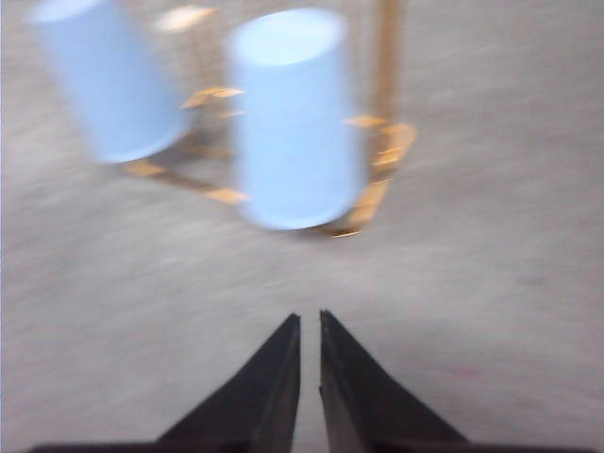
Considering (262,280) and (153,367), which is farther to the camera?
(262,280)

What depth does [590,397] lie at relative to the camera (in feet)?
0.770

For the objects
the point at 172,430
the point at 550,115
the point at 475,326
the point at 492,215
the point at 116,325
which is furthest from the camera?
the point at 550,115

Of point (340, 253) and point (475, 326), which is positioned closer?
point (475, 326)

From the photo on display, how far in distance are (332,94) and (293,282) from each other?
5.23 inches

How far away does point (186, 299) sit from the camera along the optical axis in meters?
0.303

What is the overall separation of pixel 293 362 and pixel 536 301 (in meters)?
0.231

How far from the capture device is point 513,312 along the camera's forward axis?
270 millimetres

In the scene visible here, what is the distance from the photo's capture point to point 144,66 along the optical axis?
31.9cm

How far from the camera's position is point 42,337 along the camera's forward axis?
297 mm

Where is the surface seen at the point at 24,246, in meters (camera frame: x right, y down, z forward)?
(-0.235, 0.018, 0.352)

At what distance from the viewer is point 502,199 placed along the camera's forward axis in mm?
327

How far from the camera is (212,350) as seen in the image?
276mm

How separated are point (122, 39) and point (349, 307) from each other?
0.242 metres

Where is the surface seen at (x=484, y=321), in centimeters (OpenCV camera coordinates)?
(10.9, 6.0, 26.9)

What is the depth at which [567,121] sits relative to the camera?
0.371 m

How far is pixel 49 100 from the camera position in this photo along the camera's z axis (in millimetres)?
491

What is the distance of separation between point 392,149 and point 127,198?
0.235m

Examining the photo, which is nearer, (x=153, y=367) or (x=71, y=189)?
(x=153, y=367)

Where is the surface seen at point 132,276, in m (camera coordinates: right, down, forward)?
(-0.133, 0.038, 0.322)

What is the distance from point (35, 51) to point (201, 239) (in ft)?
1.457

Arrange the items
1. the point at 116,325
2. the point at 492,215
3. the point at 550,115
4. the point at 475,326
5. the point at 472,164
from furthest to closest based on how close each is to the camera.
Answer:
the point at 550,115
the point at 472,164
the point at 492,215
the point at 116,325
the point at 475,326

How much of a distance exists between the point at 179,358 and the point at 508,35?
1.503ft
